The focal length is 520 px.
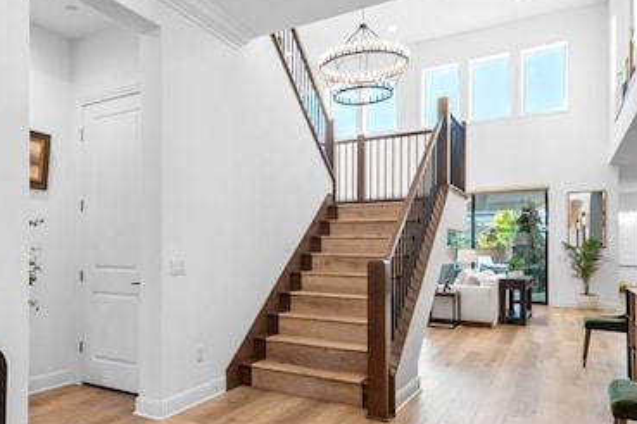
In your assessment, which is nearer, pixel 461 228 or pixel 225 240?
pixel 225 240

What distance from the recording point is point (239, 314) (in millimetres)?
4295

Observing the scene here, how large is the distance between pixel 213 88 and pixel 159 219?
4.09ft

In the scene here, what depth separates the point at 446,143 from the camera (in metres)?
5.84

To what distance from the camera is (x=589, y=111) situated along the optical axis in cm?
1094

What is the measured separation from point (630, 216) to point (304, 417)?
12.8 metres

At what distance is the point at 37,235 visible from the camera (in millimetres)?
3889

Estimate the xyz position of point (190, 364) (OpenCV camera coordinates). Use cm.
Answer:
(-94, 112, 362)

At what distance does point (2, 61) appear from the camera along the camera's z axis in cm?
230

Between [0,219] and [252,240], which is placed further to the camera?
[252,240]

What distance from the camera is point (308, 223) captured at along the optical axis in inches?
230

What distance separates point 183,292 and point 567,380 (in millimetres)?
3456

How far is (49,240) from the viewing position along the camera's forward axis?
3982 millimetres

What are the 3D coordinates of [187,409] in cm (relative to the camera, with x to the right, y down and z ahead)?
(-94, 141, 348)

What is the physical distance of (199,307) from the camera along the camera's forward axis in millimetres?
3759

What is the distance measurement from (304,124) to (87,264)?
283 centimetres

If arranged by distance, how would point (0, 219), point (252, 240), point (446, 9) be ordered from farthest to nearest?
point (446, 9) → point (252, 240) → point (0, 219)

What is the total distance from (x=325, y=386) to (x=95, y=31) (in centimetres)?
345

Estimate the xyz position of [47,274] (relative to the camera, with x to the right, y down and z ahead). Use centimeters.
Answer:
(-224, 51, 394)

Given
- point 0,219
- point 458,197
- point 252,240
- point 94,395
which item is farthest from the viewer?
point 458,197

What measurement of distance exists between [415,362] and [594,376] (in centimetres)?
181

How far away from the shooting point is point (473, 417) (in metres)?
3.65

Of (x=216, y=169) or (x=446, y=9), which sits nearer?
(x=216, y=169)
